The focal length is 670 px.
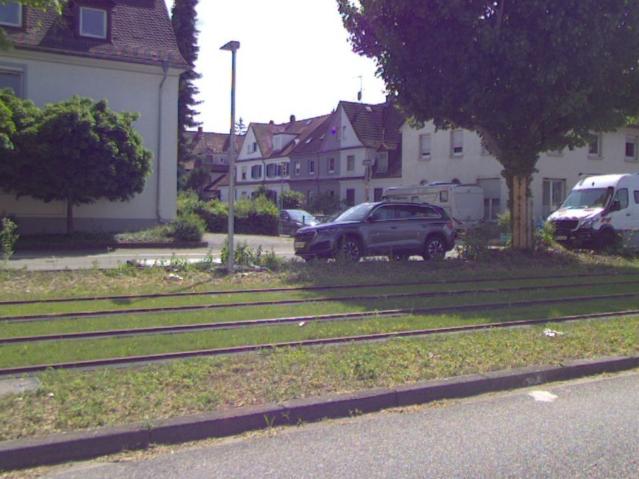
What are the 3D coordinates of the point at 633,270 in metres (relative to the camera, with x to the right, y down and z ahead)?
(7.44, 0.69, 16.00)

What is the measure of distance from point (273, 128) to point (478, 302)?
207 feet

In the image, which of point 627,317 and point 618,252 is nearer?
point 627,317

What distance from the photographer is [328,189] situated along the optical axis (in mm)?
56937

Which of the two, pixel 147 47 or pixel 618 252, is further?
pixel 147 47

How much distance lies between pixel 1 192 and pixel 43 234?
12.3 feet

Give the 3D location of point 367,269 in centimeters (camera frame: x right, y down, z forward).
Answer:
(101, 59, 1424)

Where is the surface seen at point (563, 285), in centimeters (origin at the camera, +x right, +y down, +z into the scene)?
(464, 83, 1283)

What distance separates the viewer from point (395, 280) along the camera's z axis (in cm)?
1277

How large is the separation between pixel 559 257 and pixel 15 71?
18880 millimetres

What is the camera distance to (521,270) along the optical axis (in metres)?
15.2

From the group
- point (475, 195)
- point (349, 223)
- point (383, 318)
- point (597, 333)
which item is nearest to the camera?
point (597, 333)

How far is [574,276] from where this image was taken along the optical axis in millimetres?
14307

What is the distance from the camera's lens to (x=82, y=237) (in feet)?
69.2

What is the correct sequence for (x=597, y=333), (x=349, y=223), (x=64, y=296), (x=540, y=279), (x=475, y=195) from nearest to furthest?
1. (x=597, y=333)
2. (x=64, y=296)
3. (x=540, y=279)
4. (x=349, y=223)
5. (x=475, y=195)

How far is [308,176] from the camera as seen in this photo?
6398 cm

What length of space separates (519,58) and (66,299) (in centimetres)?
1340

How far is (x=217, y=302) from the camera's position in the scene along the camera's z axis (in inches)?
371

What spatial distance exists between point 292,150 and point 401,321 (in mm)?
59343

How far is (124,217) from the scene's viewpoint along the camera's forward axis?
2516 cm

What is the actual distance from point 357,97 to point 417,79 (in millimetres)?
40971

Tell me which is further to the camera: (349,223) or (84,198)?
(84,198)

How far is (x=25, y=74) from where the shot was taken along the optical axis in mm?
23124
